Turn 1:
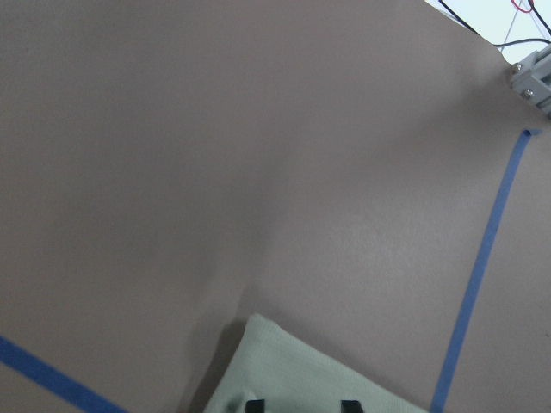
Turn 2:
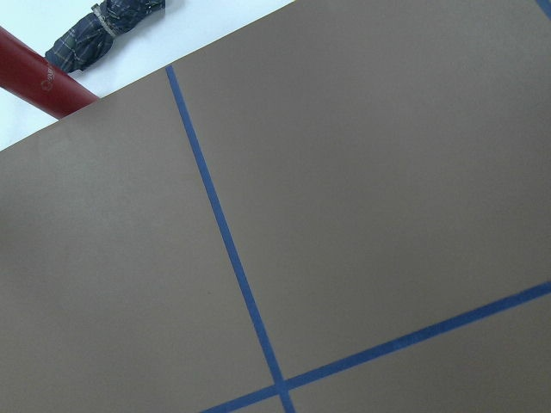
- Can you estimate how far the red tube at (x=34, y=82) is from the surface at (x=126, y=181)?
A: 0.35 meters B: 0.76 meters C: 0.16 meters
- C
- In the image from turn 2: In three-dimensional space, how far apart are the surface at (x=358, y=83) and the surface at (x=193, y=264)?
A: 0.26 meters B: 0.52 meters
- A
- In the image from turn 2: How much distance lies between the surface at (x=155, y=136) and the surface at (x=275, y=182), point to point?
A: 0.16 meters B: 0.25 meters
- A
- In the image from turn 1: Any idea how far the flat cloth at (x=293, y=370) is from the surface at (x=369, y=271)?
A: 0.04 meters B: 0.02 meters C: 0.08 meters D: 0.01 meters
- C
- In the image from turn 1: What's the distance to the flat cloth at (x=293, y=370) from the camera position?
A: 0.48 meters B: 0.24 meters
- B
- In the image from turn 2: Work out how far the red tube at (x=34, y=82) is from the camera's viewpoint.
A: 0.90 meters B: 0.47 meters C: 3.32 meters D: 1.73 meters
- B
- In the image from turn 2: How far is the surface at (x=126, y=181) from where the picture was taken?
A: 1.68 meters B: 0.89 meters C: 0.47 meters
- C
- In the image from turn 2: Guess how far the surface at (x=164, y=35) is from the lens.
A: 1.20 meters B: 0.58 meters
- B
